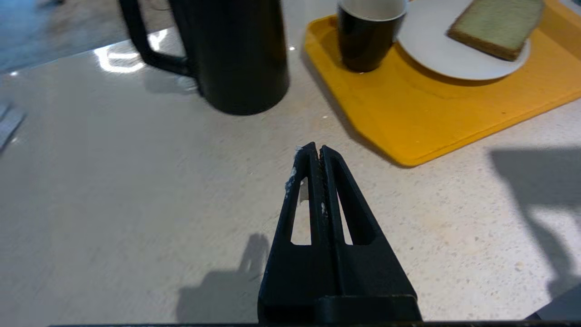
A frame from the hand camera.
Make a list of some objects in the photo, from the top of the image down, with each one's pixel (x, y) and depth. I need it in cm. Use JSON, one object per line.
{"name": "white plate", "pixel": [425, 24], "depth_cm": 54.1}
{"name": "bread slice", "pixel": [501, 29], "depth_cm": 49.1}
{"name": "yellow tray", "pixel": [416, 115], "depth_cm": 45.6}

